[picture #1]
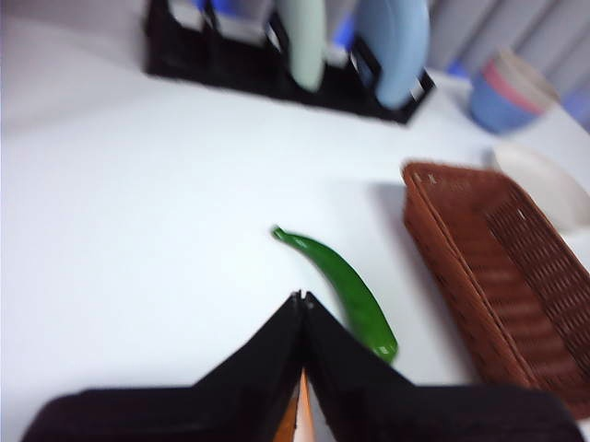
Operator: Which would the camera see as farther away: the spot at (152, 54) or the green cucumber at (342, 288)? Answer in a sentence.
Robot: The spot at (152, 54) is farther.
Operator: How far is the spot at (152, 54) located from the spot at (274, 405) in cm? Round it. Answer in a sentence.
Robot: It comes to 49 centimetres.
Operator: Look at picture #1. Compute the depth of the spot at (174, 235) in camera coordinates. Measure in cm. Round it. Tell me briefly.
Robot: 37 centimetres from the camera.
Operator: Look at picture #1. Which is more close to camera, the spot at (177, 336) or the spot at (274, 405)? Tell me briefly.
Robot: the spot at (274, 405)
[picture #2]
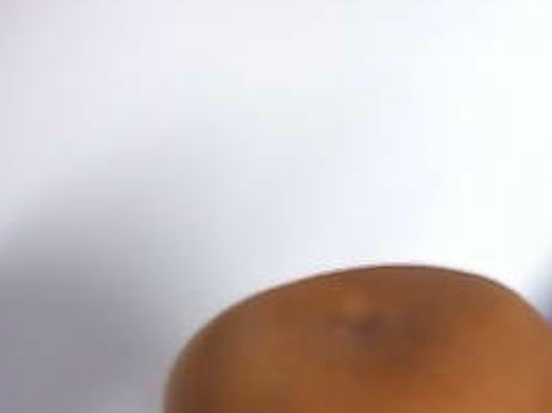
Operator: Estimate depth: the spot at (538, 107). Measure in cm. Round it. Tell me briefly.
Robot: Approximately 28 centimetres.
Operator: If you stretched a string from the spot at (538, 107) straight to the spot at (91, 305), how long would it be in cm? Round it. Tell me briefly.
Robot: roughly 14 centimetres
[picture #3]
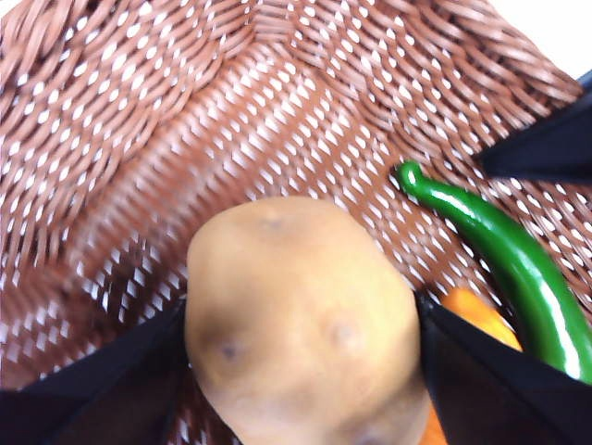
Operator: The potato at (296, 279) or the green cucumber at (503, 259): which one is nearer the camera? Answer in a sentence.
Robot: The potato is in front.
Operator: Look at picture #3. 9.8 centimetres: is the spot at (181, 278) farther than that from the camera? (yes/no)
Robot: yes
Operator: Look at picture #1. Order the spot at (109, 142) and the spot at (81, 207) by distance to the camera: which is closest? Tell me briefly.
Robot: The spot at (81, 207), I think.
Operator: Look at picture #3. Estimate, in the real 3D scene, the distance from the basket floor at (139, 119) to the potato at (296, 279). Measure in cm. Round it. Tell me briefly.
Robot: Roughly 14 centimetres in a straight line.
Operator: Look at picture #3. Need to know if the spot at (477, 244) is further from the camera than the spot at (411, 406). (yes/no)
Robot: yes
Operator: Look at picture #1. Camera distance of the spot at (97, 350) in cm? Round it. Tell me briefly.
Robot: Somewhere near 28 centimetres.
